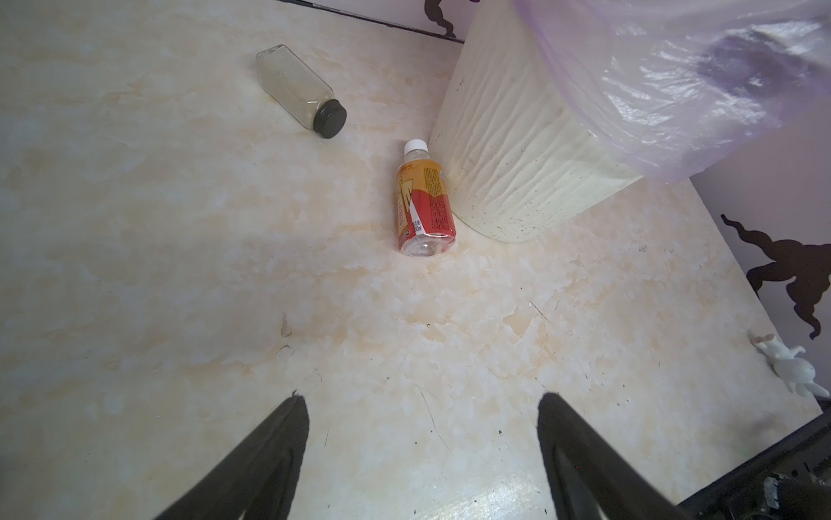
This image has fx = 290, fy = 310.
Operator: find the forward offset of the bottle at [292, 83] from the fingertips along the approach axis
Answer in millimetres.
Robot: About 312 millimetres
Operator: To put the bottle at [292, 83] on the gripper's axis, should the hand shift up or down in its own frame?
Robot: Up
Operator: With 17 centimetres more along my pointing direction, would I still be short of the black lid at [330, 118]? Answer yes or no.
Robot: Yes
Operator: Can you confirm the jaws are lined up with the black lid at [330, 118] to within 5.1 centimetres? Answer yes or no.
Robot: No
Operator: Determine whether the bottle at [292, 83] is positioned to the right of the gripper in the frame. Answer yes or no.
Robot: No
